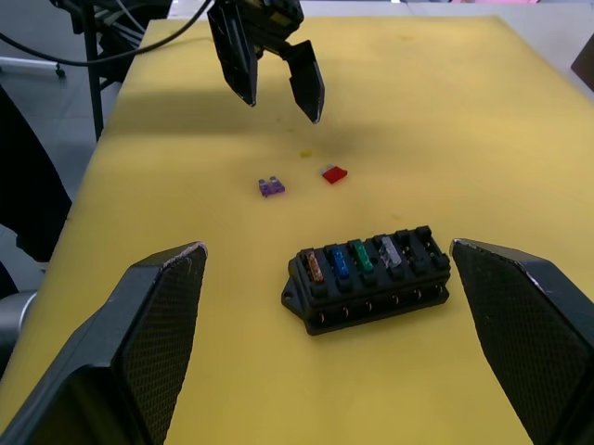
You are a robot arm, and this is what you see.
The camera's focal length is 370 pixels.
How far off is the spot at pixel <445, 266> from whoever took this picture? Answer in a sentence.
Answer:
Looking through the camera, the spot at pixel <445, 266> is about 21.6 centimeters away.
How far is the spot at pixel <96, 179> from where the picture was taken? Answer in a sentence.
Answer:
The depth of the spot at pixel <96, 179> is 29.0 centimeters.
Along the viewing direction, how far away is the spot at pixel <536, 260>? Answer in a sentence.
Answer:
The range from the camera to the spot at pixel <536, 260> is 7.5 centimeters.
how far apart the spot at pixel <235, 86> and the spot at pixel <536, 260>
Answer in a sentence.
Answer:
Going straight from the spot at pixel <235, 86> to the spot at pixel <536, 260> covers 25.9 centimeters.
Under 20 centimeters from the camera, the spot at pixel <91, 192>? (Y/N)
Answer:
N
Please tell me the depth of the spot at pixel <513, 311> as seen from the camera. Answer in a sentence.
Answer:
From the lens, the spot at pixel <513, 311> is about 7.5 centimeters away.
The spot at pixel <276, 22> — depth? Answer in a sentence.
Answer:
Relative to the camera, the spot at pixel <276, 22> sits at a depth of 28.6 centimeters.
